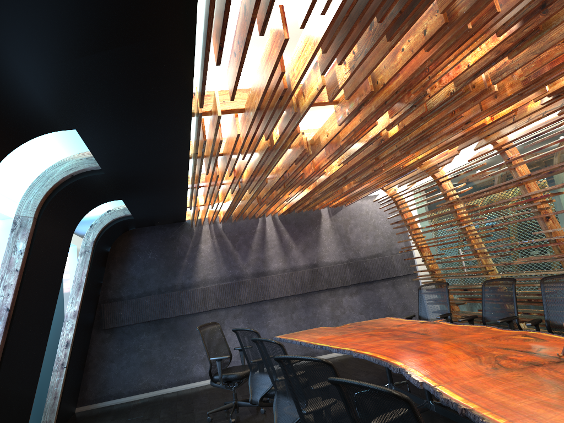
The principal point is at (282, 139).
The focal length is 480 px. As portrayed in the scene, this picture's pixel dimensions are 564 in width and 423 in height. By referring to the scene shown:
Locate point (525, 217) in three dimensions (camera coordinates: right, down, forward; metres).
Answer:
(3.76, 1.21, 7.47)

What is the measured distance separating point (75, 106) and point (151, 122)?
66 centimetres

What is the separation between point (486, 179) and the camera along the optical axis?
8.29 metres

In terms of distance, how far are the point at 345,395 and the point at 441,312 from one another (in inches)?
215

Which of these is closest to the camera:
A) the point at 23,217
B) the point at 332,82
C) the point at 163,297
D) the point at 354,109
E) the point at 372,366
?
the point at 332,82

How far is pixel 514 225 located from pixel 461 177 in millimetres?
1471

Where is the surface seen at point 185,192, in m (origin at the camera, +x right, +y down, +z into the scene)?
(-1.35, 0.75, 6.74)

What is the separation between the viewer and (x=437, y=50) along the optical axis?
3.04 m

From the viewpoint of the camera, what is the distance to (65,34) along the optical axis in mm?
2417

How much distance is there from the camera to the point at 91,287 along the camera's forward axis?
8154 mm

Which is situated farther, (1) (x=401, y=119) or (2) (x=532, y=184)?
(2) (x=532, y=184)

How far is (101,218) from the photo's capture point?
7.96 meters

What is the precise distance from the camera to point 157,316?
9178 mm

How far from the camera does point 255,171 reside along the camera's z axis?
5.83 m

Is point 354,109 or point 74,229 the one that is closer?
point 354,109

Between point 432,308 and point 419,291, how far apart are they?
34cm

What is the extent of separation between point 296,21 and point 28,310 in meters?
3.97

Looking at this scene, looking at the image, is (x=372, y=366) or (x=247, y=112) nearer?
(x=247, y=112)

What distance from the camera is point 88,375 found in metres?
8.70

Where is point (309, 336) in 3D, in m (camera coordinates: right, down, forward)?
(0.40, 2.83, 6.91)

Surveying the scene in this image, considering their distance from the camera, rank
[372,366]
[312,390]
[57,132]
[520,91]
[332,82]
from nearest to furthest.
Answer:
[312,390] → [332,82] → [520,91] → [57,132] → [372,366]

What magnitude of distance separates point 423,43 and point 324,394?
2.22m

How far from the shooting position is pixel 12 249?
460 cm
